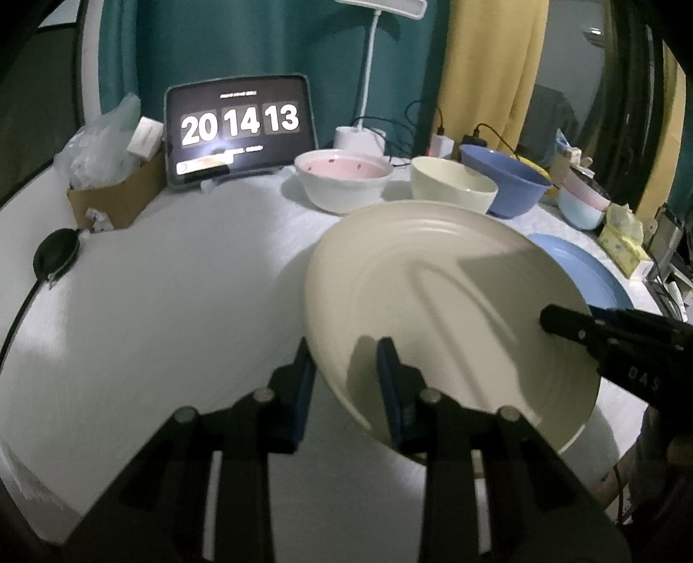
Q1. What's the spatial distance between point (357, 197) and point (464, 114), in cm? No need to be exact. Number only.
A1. 36

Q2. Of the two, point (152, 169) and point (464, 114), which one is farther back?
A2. point (464, 114)

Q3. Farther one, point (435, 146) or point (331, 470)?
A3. point (435, 146)

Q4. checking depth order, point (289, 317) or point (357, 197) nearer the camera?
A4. point (289, 317)

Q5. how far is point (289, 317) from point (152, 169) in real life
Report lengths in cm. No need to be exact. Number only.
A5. 32

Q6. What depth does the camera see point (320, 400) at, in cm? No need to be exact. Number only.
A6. 15

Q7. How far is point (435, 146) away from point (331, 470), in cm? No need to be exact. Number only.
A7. 49

